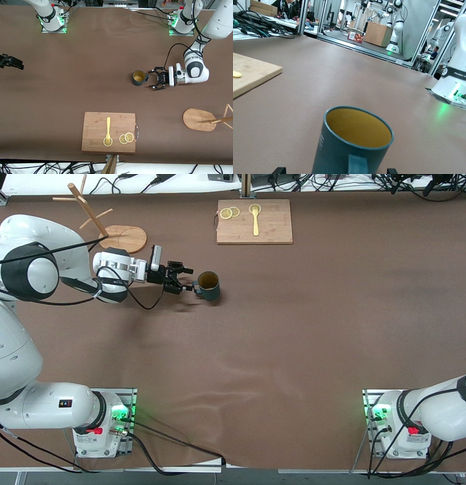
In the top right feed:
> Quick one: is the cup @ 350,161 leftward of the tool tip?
No.
